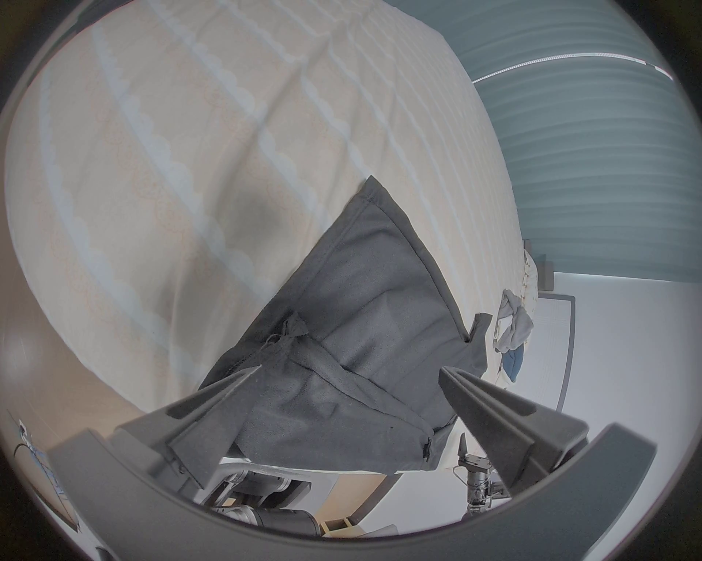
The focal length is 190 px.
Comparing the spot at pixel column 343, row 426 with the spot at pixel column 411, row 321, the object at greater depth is the spot at pixel column 411, row 321.
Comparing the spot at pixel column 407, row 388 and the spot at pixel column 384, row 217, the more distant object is the spot at pixel column 407, row 388.
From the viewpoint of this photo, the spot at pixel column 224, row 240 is eleven centimetres away.
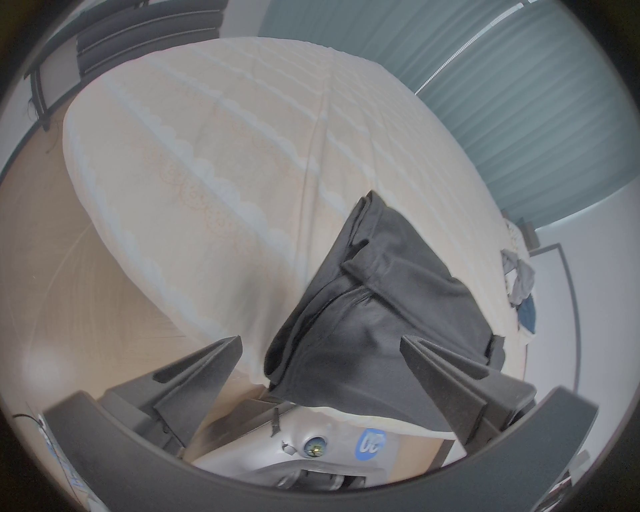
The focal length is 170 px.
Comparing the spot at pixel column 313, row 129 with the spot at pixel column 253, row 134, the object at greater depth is the spot at pixel column 313, row 129.
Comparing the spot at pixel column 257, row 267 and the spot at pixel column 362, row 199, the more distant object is the spot at pixel column 362, row 199.
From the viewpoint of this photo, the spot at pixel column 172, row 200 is nine centimetres away.
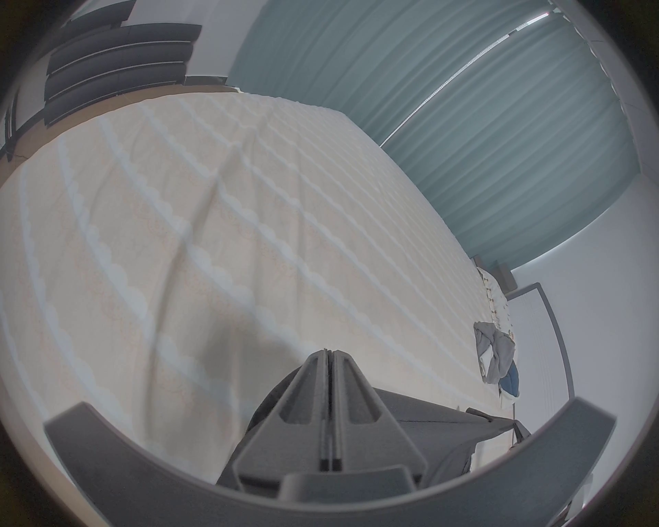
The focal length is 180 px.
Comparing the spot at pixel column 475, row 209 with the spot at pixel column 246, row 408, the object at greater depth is the spot at pixel column 475, row 209.
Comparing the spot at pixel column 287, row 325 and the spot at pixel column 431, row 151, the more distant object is the spot at pixel column 431, row 151.
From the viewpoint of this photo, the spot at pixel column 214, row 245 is sixteen centimetres away.
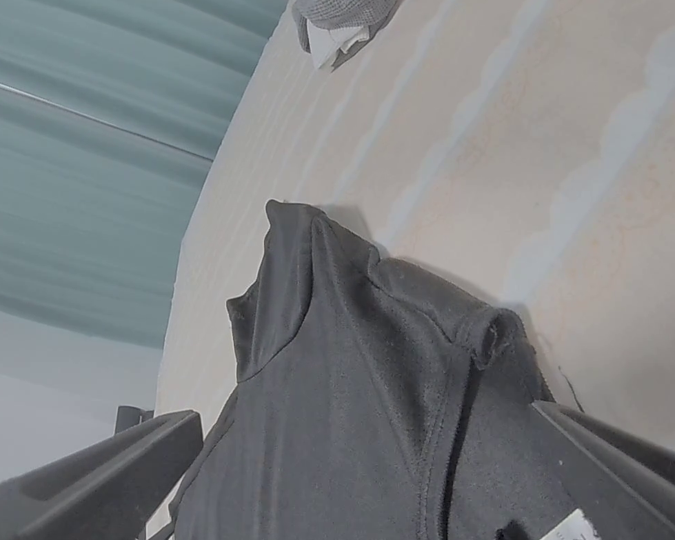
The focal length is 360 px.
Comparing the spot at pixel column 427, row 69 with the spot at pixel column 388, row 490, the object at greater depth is the spot at pixel column 427, row 69.
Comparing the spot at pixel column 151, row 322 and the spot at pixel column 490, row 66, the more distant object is the spot at pixel column 151, row 322.
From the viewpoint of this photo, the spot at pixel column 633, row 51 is eight centimetres away.
